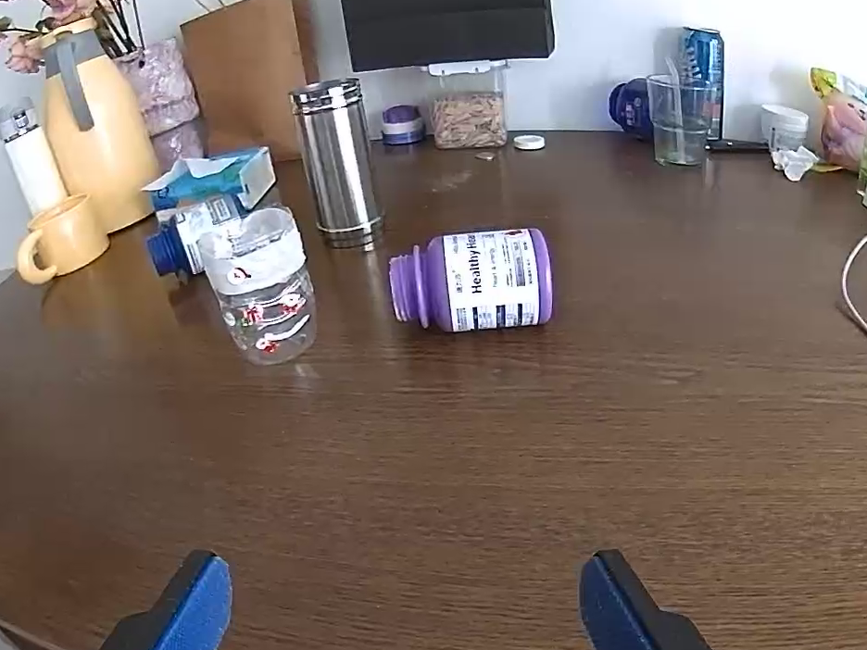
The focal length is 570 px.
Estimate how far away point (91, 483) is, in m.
0.32
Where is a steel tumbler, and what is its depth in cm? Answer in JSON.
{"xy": [330, 106], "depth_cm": 42.6}
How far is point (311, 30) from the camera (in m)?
0.69
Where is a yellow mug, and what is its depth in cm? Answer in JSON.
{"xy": [68, 236], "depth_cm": 58.4}
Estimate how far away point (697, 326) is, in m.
0.35
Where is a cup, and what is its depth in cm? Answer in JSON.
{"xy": [680, 103], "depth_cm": 55.4}
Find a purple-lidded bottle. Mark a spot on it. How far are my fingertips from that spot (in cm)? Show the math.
Where the fingertips would meet: pixel (412, 557), depth: about 12.9 cm
Purple-lidded bottle: pixel (473, 278), depth: about 33.8 cm
Forward = object depth - fingertip depth = 33.8 - 12.9 = 20.9 cm
Right of the fingertips: about 3.9 cm
Down from the fingertips: about -11.1 cm
Total distance = sqrt(forward^2 + right^2 + down^2) = sqrt(20.9^2 + 3.9^2 + (-11.1)^2) = 24.0 cm
